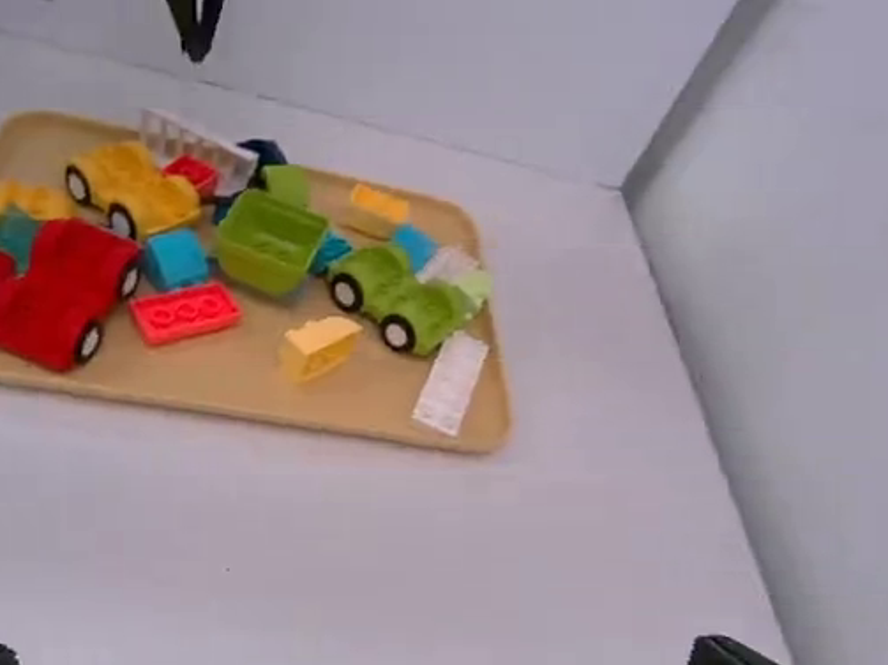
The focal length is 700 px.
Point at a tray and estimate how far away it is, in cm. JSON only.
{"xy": [226, 373], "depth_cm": 43.8}
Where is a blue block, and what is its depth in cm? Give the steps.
Location: (175, 258)
Edge pixels: (145, 267), (203, 253)
Apparent size = sqrt((203 - 145)^2 + (267 - 253)^2) = 60 px
Real size: about 3.9 cm
Distance = focal length * real size / apparent size = 700 * 3.9 / 60 = 45.5 cm
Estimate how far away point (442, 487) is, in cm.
43.2
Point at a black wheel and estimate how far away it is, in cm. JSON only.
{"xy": [398, 334], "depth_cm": 48.0}
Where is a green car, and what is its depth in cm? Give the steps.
Location: (375, 284)
Edge pixels: (345, 256), (448, 336)
Apparent size = sqrt((448 - 345)^2 + (336 - 256)^2) = 130 px
Real size: about 9.4 cm
Distance = focal length * real size / apparent size = 700 * 9.4 / 130 = 50.6 cm
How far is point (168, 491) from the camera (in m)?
0.381
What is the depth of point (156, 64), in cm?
63.9
